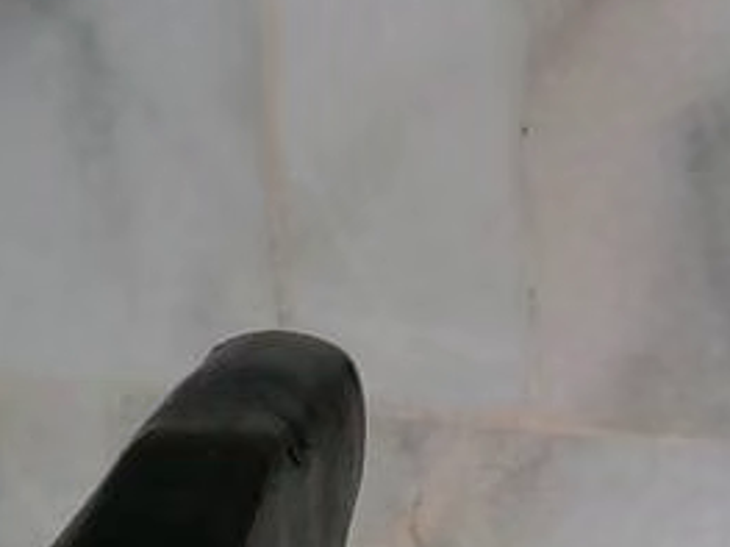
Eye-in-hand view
### Which of these is closer to the viewer: the point at <673, 220> or the point at <15, 206>?
point at <673, 220>

### Find the real distance, not the image one, between the point at <459, 542> and the point at <673, 220>. (Unit: mm)
214

### So how far away from us is the point at <270, 506> in this picture in mm?
71

### What is the distance between the camera and the point at <459, 542> in mm?
627

### How far from the point at <609, 123> is the point at <270, 506> in mm?
532

### In three-dimensional space, how far apart are the point at <370, 226> and the point at <56, 287> in mm?
183

